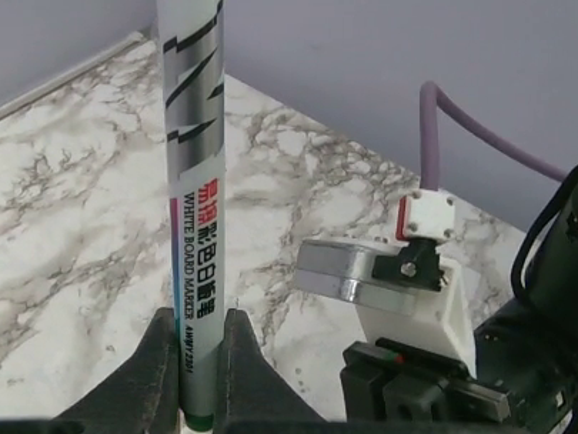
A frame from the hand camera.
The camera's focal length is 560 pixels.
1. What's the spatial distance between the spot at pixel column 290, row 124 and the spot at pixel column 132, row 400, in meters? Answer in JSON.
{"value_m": 0.707}
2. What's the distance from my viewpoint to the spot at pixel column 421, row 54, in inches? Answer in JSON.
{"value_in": 28.9}
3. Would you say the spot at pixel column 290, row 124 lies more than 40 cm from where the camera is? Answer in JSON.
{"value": true}
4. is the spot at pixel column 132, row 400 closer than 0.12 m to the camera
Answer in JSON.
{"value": true}
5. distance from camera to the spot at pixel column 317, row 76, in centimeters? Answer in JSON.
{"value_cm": 81.0}
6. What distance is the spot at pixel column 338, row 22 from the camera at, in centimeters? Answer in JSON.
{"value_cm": 75.6}
